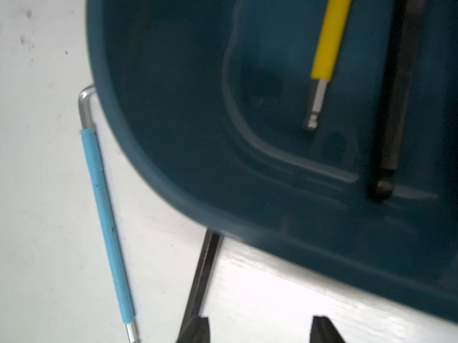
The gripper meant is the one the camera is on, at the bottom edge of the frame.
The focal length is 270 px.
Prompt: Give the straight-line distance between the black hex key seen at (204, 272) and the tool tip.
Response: About 2.2in from the black hex key seen at (204, 272).

